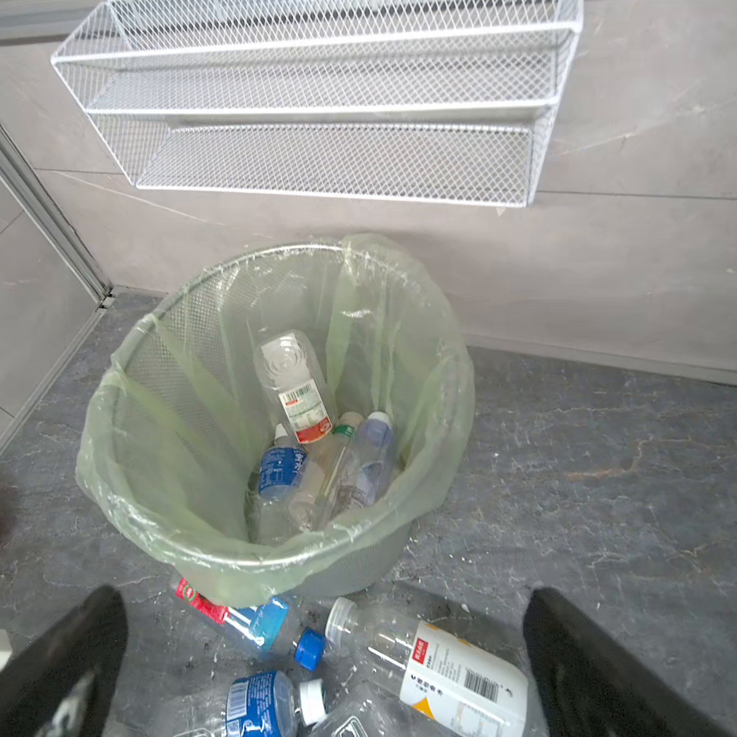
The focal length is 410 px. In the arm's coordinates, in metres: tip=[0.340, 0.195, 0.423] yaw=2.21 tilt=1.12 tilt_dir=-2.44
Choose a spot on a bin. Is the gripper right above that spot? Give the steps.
Bin: pixel (159, 446)
Spot straight below the gripper: (386, 684)
Error right in the picture ≈ -0.168 m
Error up in the picture ≈ 0.140 m
Picture right, in the arm's axes = (cos(yaw), sin(yaw)) = (cos(2.21), sin(2.21)) = (-0.597, 0.803)
Picture up, in the arm's axes = (-sin(yaw), cos(yaw)) = (-0.803, -0.597)
Move = error right × picture right + error up × picture up = -0.168 × (-0.597, 0.803) + 0.140 × (-0.803, -0.597) = (-0.012, -0.218) m
Target = tip + move = (0.340, 0.195) + (-0.012, -0.218) = (0.328, -0.023) m
Length of the move = √((-0.012)² + (-0.218)²) = 0.218 m
Lined up (within 0.02 m)? 0.218 ≥ 0.02, so no
